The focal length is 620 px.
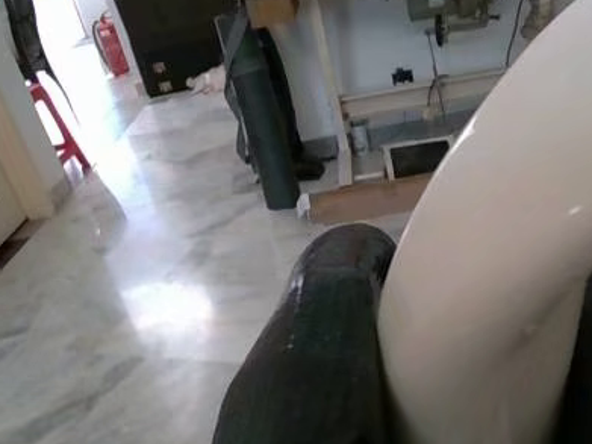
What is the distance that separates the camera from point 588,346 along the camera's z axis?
0.200ft

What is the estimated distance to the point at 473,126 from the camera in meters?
0.063

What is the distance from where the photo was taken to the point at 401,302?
0.200 ft

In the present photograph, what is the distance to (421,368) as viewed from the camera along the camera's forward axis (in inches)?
2.31

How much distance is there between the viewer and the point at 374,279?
0.074m

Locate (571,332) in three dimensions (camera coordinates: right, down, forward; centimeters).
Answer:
(2.7, 1.1, 5.7)

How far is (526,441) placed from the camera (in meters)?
0.062

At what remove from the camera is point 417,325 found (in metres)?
0.058

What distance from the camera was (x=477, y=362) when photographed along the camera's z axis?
0.056 metres

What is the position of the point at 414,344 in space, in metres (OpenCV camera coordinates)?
(0.012, 0.012, 0.059)

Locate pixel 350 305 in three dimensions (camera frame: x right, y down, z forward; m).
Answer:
(0.006, 0.009, 0.069)

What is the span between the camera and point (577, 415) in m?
0.061
